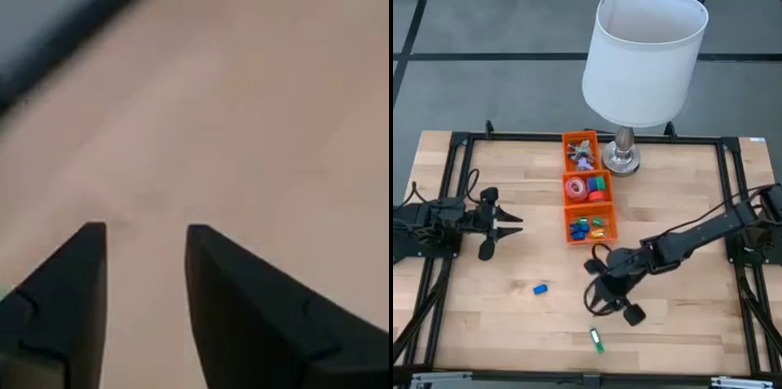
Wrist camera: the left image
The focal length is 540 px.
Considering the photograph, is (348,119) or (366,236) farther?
(348,119)

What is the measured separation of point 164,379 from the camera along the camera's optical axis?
211 millimetres

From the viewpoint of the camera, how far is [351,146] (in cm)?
27.9

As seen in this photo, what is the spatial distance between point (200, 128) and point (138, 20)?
0.298 ft

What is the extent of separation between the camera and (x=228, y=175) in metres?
0.264

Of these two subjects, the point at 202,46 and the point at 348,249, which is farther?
the point at 202,46

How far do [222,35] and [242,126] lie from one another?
2.74 inches

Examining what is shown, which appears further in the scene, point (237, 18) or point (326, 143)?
point (237, 18)

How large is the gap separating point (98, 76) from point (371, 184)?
0.491 ft

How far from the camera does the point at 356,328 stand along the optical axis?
0.071m

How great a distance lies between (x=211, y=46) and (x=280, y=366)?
0.869ft

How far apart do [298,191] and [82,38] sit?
0.152 meters

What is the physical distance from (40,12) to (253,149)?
162 millimetres

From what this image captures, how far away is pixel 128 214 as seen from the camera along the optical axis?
248 millimetres

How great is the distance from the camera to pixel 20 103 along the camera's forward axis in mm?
278

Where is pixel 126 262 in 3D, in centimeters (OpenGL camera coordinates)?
(-3.0, -2.9, -23.5)

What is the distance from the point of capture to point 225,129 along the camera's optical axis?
0.916 feet

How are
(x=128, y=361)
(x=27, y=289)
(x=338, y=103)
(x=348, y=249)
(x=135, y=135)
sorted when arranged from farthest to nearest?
(x=338, y=103), (x=135, y=135), (x=348, y=249), (x=128, y=361), (x=27, y=289)

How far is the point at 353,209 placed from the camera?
260mm

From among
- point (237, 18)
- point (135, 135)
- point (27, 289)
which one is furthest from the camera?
point (237, 18)

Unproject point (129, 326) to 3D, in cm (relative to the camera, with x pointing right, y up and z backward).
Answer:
(-2.7, -5.4, -22.1)

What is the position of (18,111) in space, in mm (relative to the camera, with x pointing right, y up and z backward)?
(-94, 44, -275)

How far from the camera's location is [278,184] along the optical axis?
264 mm
